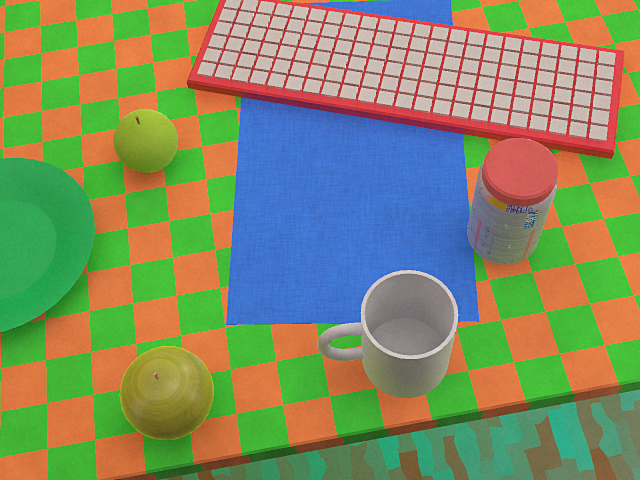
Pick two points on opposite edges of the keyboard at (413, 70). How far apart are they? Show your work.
Physical size ≈ 43.2 cm
Endpoints: (205, 36), (618, 104)
Size in the image = √((618 − 205)² + (104 − 36)²) = 419 px
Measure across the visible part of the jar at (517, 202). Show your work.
Physical size ≈ 6.2 cm
Endpoints: (475, 188), (547, 212)
Size in the image = √((547 − 475)² + (212 − 188)²) = 76 px
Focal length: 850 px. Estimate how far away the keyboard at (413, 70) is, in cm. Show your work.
Distance = focal length × physical size ÷ size in the image = 850 × 43.2 ÷ 419 = 87.6 cm
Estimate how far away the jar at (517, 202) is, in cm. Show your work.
Distance = focal length × physical size ÷ size in the image = 850 × 6.2 ÷ 76 = 69.3 cm
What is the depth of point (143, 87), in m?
0.900
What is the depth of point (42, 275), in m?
0.792
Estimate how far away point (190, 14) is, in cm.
94.7
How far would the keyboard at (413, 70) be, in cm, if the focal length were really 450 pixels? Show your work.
Distance = focal length × physical size ÷ size in the image = 450 × 43.2 ÷ 419 = 46.4 cm
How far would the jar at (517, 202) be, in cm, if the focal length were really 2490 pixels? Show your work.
Distance = focal length × physical size ÷ size in the image = 2490 × 6.2 ÷ 76 = 203.1 cm
